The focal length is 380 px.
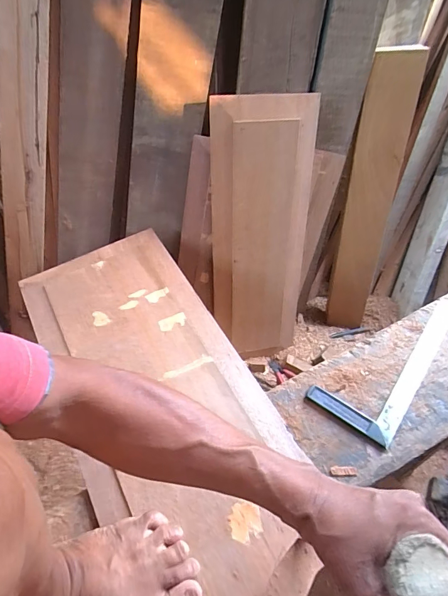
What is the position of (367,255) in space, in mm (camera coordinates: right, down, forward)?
(402, -119, 1058)

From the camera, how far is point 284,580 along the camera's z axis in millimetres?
426

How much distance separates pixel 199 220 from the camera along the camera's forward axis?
806mm

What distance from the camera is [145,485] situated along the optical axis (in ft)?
1.609

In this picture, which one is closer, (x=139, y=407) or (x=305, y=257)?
(x=139, y=407)

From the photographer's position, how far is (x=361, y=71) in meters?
0.759

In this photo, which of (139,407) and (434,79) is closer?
(139,407)

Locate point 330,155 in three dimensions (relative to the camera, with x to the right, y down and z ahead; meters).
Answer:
(0.231, -0.308, 0.820)

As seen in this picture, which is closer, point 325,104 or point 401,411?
point 401,411

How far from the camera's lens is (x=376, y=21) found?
71.8cm

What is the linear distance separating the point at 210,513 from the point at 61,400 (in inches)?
11.19

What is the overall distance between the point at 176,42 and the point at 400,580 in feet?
2.509

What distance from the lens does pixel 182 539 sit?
0.447 meters

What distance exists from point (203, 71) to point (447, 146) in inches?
28.94

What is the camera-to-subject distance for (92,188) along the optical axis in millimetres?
759

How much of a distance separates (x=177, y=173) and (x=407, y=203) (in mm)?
710

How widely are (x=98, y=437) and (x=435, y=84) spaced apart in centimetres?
110.1

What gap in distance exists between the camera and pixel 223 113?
68.6cm

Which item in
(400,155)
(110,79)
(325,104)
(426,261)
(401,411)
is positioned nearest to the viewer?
(401,411)

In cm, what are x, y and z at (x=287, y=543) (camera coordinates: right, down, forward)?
(7.6, 29.2, 43.9)

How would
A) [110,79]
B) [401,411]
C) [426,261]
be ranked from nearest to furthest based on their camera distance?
1. [401,411]
2. [110,79]
3. [426,261]

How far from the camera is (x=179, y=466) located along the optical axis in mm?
308

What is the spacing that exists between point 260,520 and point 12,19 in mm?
763
